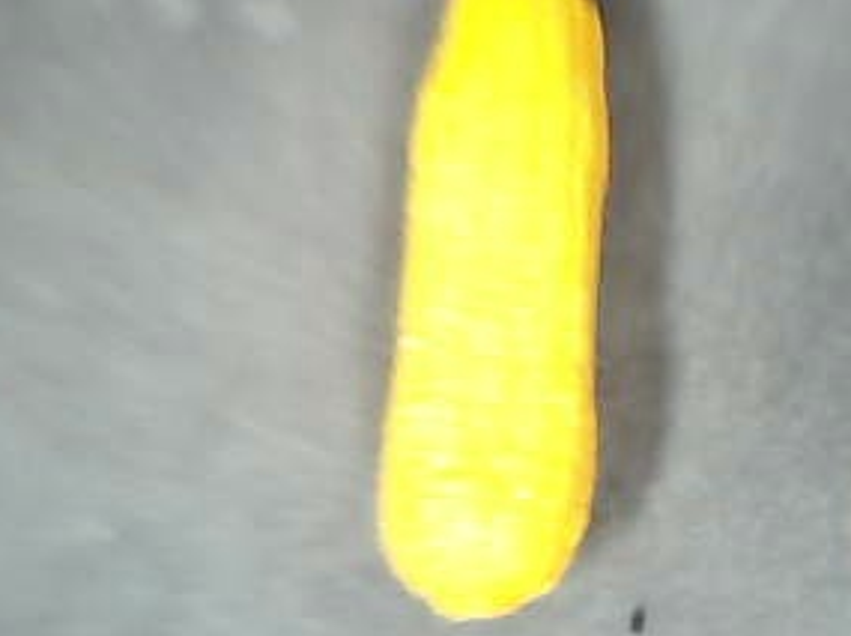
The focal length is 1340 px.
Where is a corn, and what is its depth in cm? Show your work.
Location: (494, 276)
Endpoints: (402, 269), (598, 287)
Size in pixels = √((598 - 402)² + (287 - 269)²) = 197 px
True size ≈ 4.0 cm
Depth = focal length × true size / size in pixels = 1340 × 4.0 / 197 = 27.2 cm
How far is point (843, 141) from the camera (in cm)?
27.9
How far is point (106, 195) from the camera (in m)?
0.33
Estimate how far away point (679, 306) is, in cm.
28.5
